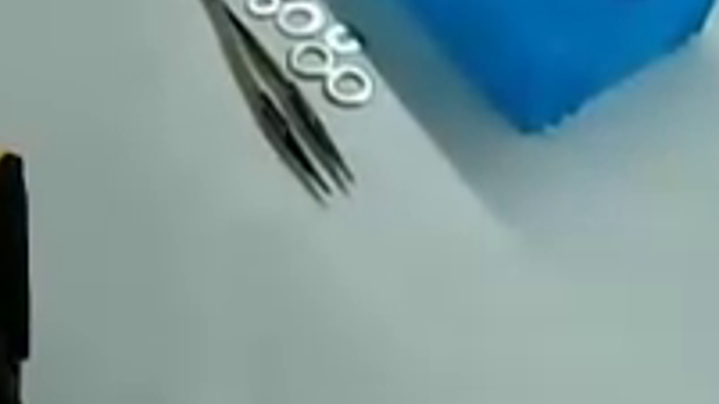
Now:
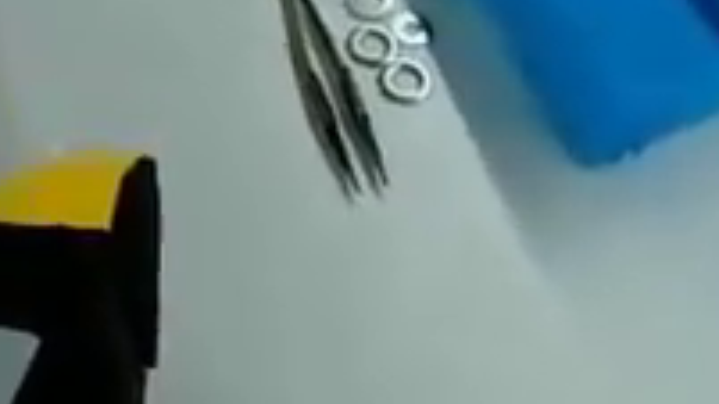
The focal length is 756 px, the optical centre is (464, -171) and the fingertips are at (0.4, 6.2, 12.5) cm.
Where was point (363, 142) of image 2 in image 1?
[322, 148]
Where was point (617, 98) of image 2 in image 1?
[546, 69]
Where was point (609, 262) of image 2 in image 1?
[559, 218]
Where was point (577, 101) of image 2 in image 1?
[510, 78]
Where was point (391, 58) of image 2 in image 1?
[330, 69]
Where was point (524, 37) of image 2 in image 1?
[448, 28]
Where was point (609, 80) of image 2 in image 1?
[536, 54]
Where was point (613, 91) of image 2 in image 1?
[541, 63]
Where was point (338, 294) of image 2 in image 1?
[325, 290]
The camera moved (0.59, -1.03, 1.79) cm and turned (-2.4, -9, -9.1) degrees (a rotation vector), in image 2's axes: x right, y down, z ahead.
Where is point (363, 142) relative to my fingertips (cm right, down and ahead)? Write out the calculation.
Match in image 1: (322, 148)
Lens distortion: large, but it has little effect on this depth
Without the rotation = (322, 148) rotated by (2.4, 9, 9.1) degrees = (399, 89)
Parallax in y = 89 - 142 = -53 px
Pixels from centre = 89 - (-171) = 260 px
Depth = (focal length * move down - pixels from centre * move ahead) / parallax = (756 * (-1.03) - 260 * 1.79) / (-53) = (-778.68 - 465.4) / (-53) = -1244.08 / (-53) = 23.5 cm
Right of the camera ~ -3.4 cm
Down from the camera ~ 10.4 cm
From the fingertips = (right, down, depth) - fingertips = (-3.4, 10.4, 23.5) - (0.4, 6.2, 12.5) = (-3.8, 4.2, 11.0) cm
Between the fingers? no
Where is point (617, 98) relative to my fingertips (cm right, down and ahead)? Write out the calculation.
Match in image 1: (546, 69)
Lens distortion: too large to triangulate
Depth ~ 21.5 cm
Right of the camera ~ 4.6 cm
Down from the camera ~ 8.1 cm
From the fingertips = (right, down, depth) - fingertips = (4.6, 8.1, 21.5) - (0.4, 6.2, 12.5) = (4.2, 1.9, 9.0) cm
Between the fingers? no
